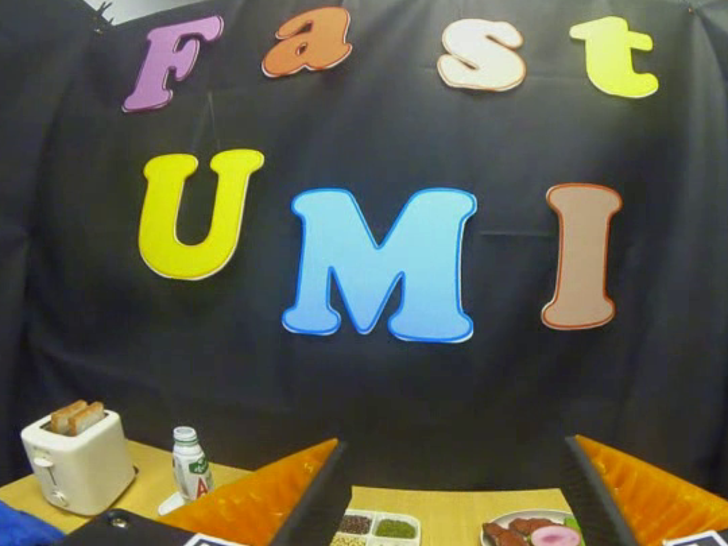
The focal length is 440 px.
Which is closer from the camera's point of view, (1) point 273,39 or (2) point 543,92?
(2) point 543,92

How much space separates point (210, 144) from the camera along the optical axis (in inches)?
33.39

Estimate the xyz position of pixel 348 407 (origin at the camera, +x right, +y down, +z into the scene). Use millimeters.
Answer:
(-37, 284, 788)

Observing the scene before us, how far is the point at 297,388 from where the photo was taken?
0.804m

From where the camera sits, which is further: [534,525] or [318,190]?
[318,190]

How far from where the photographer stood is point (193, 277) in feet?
2.751

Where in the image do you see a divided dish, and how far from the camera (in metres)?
(375, 537), 0.565 metres

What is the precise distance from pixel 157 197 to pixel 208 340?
1.166 feet

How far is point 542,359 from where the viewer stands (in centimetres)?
73.5

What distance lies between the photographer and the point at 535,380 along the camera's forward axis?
0.736 meters

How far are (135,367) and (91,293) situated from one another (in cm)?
22.1

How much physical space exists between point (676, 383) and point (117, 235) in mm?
1205

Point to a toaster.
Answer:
[77,461]

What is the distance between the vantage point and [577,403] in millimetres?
724

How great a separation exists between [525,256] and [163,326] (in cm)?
72.9

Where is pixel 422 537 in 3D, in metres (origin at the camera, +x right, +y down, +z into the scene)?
(0.067, 0.482, 0.583)

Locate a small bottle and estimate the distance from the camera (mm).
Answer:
(192, 464), 595 mm

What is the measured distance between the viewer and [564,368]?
72.9cm

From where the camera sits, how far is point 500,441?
0.743 metres

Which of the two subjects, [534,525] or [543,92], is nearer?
[534,525]
